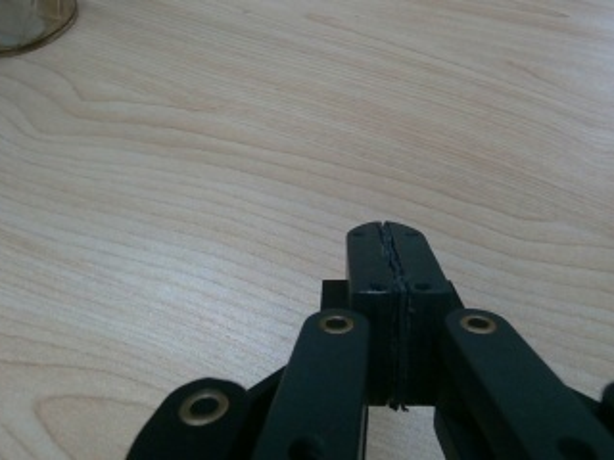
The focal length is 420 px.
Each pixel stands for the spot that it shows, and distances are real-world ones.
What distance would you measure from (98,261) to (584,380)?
0.175 meters

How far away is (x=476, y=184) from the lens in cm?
17.0

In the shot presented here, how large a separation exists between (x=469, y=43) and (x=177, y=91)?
0.156 m

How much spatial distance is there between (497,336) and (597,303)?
101mm

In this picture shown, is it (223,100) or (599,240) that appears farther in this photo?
(223,100)

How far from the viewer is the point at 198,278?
15.6 cm

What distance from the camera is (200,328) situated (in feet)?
0.479

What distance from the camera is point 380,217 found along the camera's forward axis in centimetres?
16.5

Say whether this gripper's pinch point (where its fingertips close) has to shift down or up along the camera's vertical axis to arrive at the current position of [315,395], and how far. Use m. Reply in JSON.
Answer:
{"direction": "down", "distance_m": 0.016}

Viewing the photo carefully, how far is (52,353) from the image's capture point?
14.6 centimetres

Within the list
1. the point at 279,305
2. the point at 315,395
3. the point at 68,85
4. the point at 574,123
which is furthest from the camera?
the point at 68,85

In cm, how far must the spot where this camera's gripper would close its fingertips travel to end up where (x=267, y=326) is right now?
5.4

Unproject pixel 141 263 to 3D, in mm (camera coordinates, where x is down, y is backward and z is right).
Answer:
(13, -162, -61)

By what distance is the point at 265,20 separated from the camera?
0.242 metres

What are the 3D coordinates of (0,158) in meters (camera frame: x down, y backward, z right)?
(-0.032, -0.196, -0.134)

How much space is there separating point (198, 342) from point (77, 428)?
1.63 inches

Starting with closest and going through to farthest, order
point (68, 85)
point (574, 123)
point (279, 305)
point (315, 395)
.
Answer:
point (315, 395) < point (279, 305) < point (574, 123) < point (68, 85)

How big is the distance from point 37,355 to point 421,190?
15.0 centimetres

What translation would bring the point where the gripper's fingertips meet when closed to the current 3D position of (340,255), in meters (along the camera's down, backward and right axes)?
(0.003, -0.046, -0.007)

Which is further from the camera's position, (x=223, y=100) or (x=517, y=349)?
(x=223, y=100)

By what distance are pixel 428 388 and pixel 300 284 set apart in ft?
0.254

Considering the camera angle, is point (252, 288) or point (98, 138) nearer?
point (252, 288)

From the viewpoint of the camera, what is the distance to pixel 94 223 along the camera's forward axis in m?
0.173

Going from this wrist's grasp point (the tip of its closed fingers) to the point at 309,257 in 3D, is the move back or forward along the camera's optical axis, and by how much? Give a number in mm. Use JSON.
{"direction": "forward", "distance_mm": 46}

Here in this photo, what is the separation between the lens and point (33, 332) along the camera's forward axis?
15.0 centimetres

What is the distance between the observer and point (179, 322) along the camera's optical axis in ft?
0.485

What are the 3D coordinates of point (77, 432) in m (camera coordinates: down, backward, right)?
(0.061, -0.132, -0.069)
